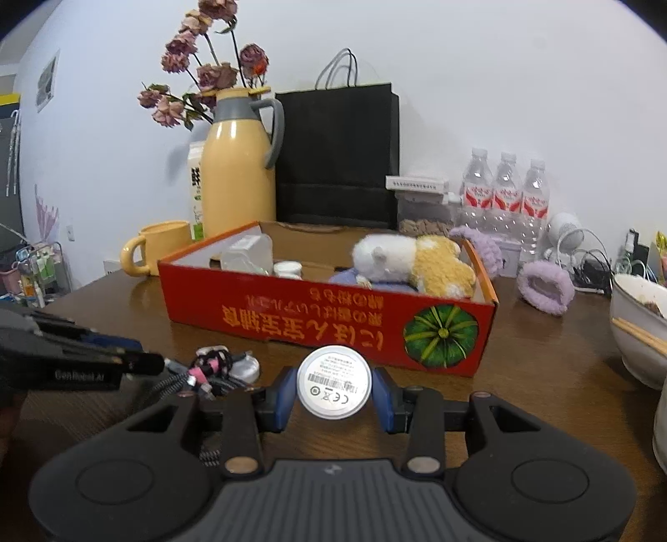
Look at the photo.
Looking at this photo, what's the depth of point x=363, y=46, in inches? It's about 20.4 inches away.
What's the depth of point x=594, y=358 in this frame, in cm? Close to 25.6 centimetres.
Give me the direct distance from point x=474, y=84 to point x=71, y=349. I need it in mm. Straight line: 734 millimetres.
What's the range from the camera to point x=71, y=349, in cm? 10.6 centimetres.
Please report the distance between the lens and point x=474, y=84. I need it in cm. About 48.2 centimetres.
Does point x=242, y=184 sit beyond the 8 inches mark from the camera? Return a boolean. True
